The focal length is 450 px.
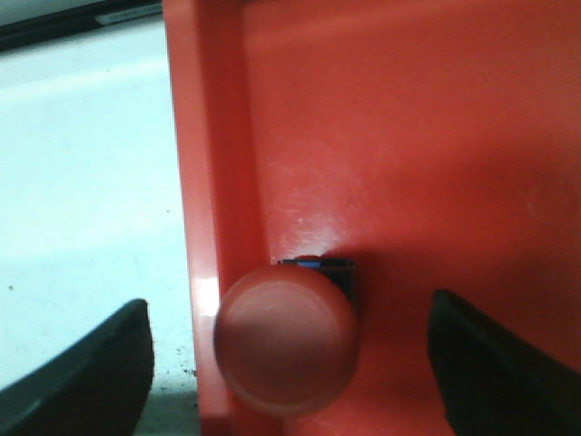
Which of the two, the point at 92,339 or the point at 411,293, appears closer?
the point at 92,339

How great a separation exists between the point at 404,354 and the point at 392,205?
0.059 meters

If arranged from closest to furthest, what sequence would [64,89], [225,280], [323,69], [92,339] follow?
[92,339] → [225,280] → [323,69] → [64,89]

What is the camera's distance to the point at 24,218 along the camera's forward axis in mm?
221

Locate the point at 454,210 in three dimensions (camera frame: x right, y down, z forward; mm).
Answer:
(66, 1, 177)

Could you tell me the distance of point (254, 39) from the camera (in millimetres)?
200

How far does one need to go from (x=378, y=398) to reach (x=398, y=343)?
23mm

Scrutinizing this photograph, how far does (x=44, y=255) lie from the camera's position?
21.7cm

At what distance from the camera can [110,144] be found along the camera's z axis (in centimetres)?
21.5

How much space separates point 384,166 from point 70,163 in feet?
0.489

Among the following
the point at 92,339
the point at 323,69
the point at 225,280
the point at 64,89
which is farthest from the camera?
the point at 64,89

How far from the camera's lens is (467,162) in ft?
0.583

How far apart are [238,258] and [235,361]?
2.55 inches

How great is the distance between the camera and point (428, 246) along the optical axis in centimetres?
17.8

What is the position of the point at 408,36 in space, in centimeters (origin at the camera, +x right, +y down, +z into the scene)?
(5.0, -7.0, 18.6)

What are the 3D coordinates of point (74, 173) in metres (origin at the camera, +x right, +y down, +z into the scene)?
(-0.103, -0.016, 0.217)

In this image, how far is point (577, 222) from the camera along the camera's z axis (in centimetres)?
16.8

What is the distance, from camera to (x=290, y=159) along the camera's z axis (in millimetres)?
193

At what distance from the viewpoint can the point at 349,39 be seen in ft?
0.627

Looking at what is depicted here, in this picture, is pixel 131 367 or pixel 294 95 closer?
pixel 131 367

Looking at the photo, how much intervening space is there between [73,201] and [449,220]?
172mm

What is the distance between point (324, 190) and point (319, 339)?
0.089 meters

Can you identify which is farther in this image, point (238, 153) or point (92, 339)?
point (238, 153)
